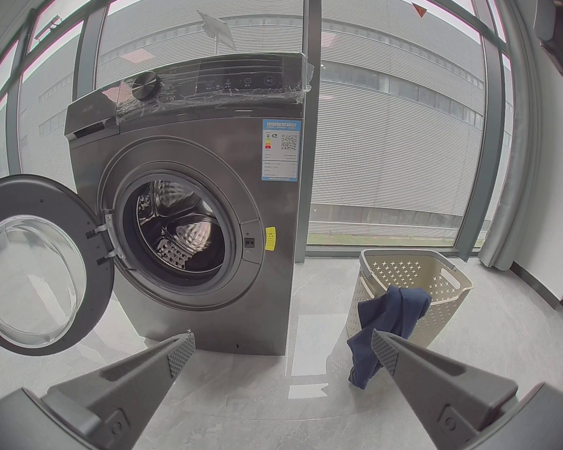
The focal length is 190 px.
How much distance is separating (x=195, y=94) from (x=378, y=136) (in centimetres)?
110.7

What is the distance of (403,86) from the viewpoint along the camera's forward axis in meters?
0.908

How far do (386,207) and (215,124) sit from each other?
1.236 meters

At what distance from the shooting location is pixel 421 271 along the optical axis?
0.659m

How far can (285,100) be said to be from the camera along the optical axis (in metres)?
0.289

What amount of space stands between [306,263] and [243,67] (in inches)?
41.49

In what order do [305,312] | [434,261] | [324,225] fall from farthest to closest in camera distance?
[324,225], [305,312], [434,261]

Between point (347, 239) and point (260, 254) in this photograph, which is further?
point (347, 239)

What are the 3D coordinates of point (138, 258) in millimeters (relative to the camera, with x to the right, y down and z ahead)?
(-393, 86, 435)

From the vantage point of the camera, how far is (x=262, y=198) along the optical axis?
36.1cm

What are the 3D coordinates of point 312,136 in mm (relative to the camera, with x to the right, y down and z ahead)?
(154, -447, 901)

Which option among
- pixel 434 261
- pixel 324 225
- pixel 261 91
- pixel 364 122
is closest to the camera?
pixel 261 91

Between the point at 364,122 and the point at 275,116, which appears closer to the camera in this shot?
the point at 275,116

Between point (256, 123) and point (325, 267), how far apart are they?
98.4 cm

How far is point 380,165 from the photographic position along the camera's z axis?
1105 millimetres

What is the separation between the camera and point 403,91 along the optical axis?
3.022ft

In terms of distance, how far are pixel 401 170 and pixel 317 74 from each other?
0.802 metres

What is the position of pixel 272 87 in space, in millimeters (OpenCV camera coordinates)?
(-15, -230, 277)

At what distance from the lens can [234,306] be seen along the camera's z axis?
0.473 meters

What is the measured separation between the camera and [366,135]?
103.5cm

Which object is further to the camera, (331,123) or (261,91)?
(331,123)

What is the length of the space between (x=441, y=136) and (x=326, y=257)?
1.207 m

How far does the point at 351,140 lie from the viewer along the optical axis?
1048 millimetres
